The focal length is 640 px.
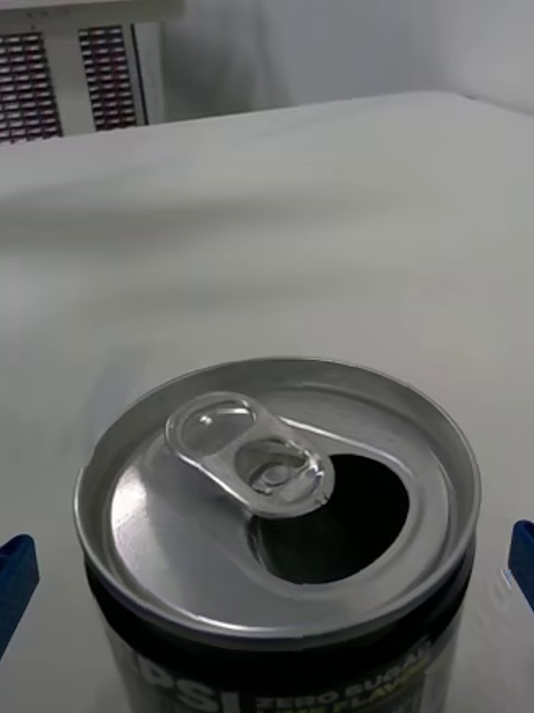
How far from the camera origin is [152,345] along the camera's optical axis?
1.028ft

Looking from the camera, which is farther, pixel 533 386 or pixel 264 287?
pixel 264 287

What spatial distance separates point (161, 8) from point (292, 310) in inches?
51.30

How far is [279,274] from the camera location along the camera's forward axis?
37.7 centimetres

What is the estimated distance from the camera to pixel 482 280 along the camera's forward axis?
0.36 m

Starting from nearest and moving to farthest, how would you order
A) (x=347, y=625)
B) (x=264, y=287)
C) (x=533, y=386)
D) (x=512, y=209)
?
1. (x=347, y=625)
2. (x=533, y=386)
3. (x=264, y=287)
4. (x=512, y=209)

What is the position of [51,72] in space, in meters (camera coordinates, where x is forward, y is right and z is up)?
(1.382, -0.465, 0.613)

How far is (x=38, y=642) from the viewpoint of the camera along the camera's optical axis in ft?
0.58

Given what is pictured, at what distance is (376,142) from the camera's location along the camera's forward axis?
623 mm

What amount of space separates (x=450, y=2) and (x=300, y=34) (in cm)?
51.2

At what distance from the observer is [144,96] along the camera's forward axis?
2.99 metres

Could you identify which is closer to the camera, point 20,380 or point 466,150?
point 20,380

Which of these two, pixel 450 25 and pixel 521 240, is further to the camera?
pixel 450 25

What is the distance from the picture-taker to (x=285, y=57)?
1.34 meters

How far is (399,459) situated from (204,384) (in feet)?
0.11

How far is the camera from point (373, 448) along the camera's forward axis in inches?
3.47

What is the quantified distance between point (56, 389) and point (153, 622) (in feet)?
0.76

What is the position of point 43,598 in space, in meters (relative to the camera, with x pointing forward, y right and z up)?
(0.190, -0.067, -0.073)

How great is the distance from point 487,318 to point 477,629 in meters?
0.18

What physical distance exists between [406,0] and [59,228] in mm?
664

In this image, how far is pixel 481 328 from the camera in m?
0.31

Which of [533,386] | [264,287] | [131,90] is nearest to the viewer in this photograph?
[533,386]

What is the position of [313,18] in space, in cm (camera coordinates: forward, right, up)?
(117.1, 8.5, 61.8)
